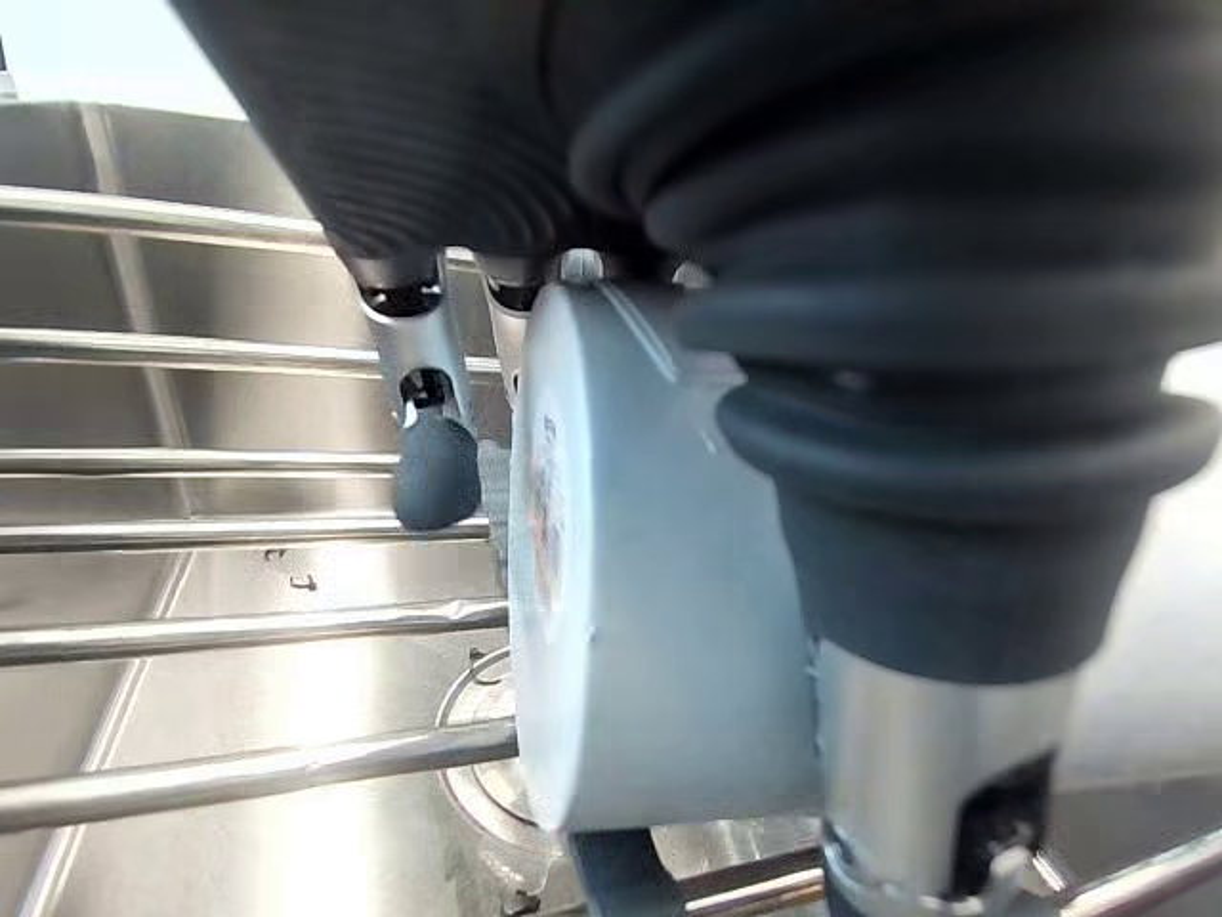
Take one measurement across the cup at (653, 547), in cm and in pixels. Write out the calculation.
Physical span ≈ 8.0 cm
Edge pixels: (635, 285), (673, 824)
Span in pixels = √((673 − 635)² + (824 − 285)²) = 540 px
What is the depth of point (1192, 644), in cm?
8.4
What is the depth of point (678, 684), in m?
0.07
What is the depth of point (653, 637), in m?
0.07
